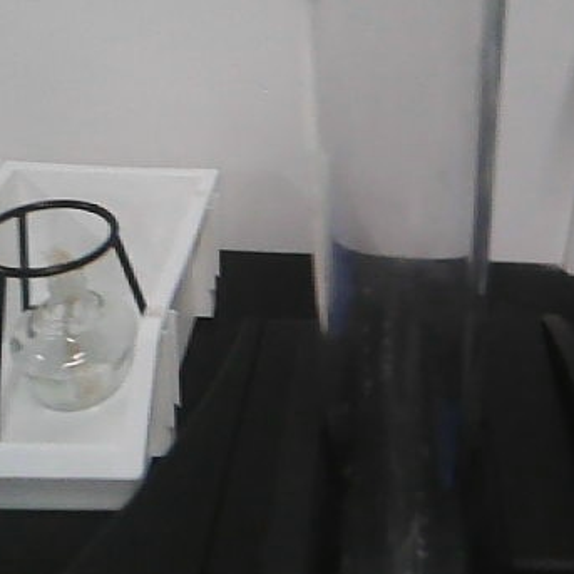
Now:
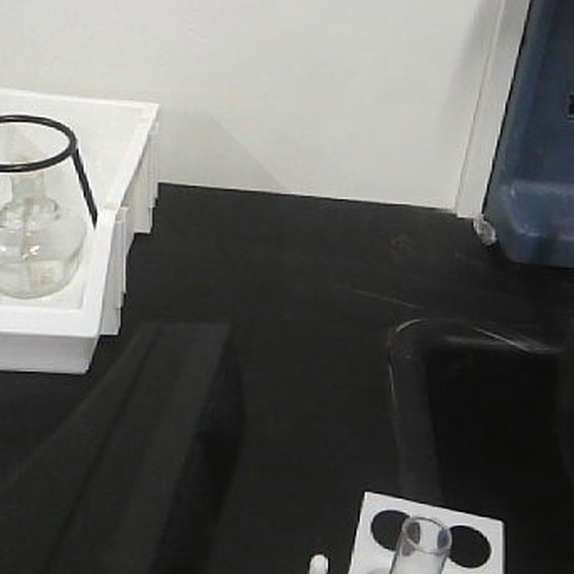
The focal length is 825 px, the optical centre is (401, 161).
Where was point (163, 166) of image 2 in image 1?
[226, 234]
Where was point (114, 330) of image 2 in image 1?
[166, 450]
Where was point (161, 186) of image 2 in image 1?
[224, 256]
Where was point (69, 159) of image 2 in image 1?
[111, 251]
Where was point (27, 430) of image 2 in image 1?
out of view
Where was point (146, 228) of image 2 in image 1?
[208, 311]
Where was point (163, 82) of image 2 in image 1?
[222, 137]
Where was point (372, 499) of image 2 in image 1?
out of view
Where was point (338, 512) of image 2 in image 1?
out of view
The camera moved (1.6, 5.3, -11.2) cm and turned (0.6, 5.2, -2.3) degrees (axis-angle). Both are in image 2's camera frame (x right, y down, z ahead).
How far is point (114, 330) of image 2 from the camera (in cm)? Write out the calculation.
Match in image 1: (166, 450)
Lens distortion: small
With the camera's turn undone = (166, 450) rotated by (-0.6, -5.2, 2.3) degrees = (69, 457)
Disparity in y = 457 − 330 = 127 px
Pixels from centre = 457 − 161 = 296 px
Depth = (focal length × move down − pixels from centre × move ahead) ÷ disparity = (825 × 5.3 − 296 × (-11.2)) ÷ 127 = (4372.5 − (-3315.2)) ÷ 127 = 7687.7 ÷ 127 = 60.5 cm
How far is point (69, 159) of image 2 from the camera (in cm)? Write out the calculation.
Match in image 1: (111, 251)
Lens distortion: small
With the camera's turn undone = (111, 251) rotated by (-0.6, -5.2, 2.3) degrees = (20, 250)
Disparity in y = 250 − 159 = 91 px
Pixels from centre = 250 − 161 = 89 px
Depth = (focal length × move down − pixels from centre × move ahead) ÷ disparity = (825 × 5.3 − 89 × (-11.2)) ÷ 91 = (4372.5 − (-996.8)) ÷ 91 = 5369.3 ÷ 91 = 59.0 cm
